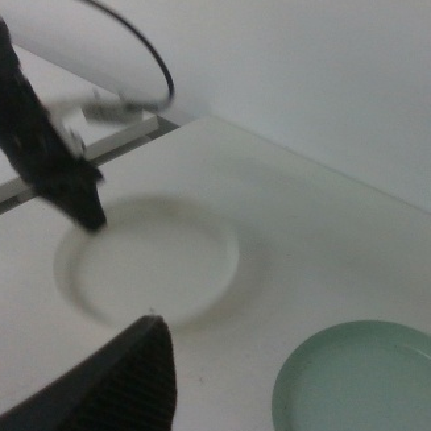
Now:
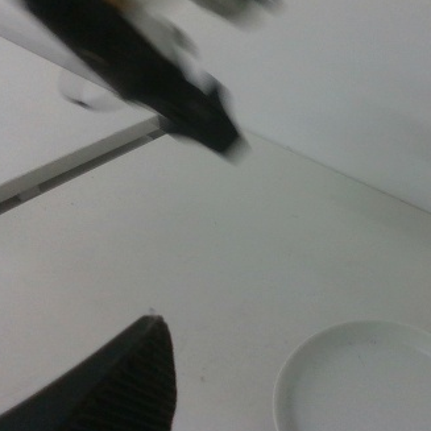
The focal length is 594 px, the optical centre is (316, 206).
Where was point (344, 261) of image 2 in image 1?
[342, 261]
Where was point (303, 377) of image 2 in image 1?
[301, 378]
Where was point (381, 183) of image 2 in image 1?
[379, 183]
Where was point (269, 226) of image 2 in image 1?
[267, 226]
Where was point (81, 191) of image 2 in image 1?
hidden
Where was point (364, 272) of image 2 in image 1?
[362, 272]
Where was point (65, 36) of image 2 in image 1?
moved
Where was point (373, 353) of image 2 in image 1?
[371, 354]
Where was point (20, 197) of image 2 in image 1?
[19, 197]
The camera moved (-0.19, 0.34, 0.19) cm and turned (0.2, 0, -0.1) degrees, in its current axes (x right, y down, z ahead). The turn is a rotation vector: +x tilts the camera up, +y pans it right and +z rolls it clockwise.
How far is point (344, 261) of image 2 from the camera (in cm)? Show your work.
In image 1: (342, 261)
Lens distortion: small
Without the rotation = (342, 261) rotated by (-0.2, 0, 0.1) degrees = (342, 263)
Parallax in x = 342 − 344 = -2 px, too small to triangulate
Depth by eye ≈ 70.2 cm
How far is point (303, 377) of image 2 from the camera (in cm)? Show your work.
In image 1: (301, 378)
Lens distortion: small
Without the rotation = (301, 378) rotated by (-0.2, 0, 0.1) degrees = (301, 380)
Parallax in y = 380 − 377 = 3 px, too small to triangulate
Depth by eye ≈ 56.4 cm
